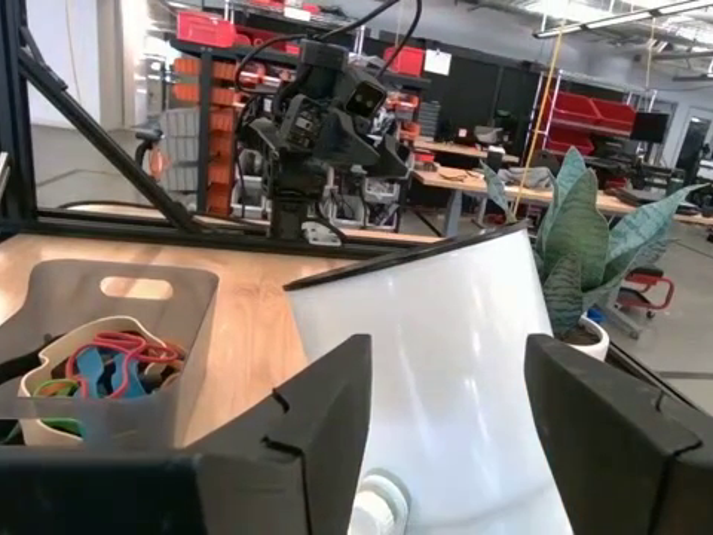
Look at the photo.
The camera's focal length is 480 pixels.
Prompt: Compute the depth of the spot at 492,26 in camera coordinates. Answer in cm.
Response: about 487.0 cm

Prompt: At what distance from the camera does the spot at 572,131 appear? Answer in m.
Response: about 4.607 m

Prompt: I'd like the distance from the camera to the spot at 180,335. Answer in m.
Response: about 0.434 m

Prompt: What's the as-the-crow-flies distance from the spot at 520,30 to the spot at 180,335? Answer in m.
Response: about 5.501 m

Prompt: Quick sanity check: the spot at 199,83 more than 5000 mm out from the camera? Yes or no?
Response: no

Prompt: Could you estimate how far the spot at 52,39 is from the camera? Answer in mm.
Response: about 4358 mm

